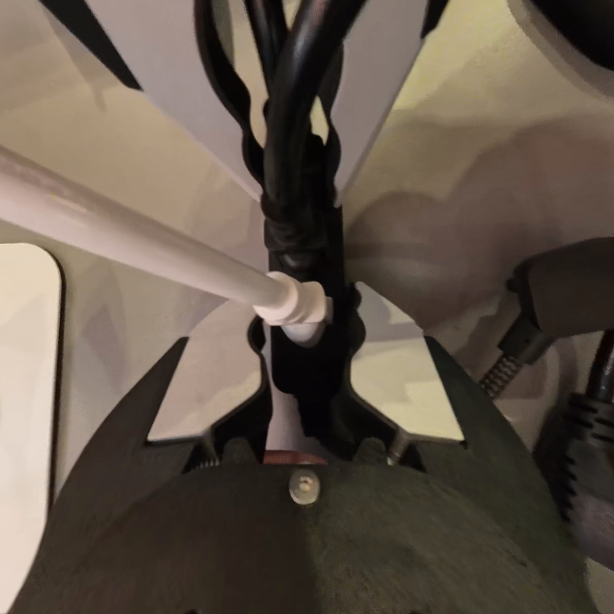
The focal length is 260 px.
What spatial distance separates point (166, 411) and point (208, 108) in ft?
0.270

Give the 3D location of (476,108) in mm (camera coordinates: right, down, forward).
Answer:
(95, -112, 145)

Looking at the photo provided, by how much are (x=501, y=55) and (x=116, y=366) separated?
11.46 inches

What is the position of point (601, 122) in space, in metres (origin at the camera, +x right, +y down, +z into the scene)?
(0.157, -0.098, 0.137)

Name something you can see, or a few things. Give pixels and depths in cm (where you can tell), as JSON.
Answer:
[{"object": "white rounded slab", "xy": [26, 365], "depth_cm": 16.3}, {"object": "thick white cord", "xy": [133, 232]}]

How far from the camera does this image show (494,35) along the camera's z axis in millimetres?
146

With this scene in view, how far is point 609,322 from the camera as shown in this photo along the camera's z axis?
9.5cm

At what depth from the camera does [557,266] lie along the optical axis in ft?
0.320

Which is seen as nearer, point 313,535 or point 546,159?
point 313,535

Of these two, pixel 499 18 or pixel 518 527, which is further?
pixel 499 18

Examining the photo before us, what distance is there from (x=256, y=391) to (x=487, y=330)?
0.130 m

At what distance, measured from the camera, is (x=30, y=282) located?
6.59 inches

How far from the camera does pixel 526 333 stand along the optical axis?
10.7 centimetres

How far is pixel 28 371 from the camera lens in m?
0.163

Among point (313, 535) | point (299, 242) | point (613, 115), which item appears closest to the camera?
point (313, 535)

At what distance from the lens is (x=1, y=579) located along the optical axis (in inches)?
6.16

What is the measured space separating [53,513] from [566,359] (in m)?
0.201

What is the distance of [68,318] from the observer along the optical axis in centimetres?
16.7
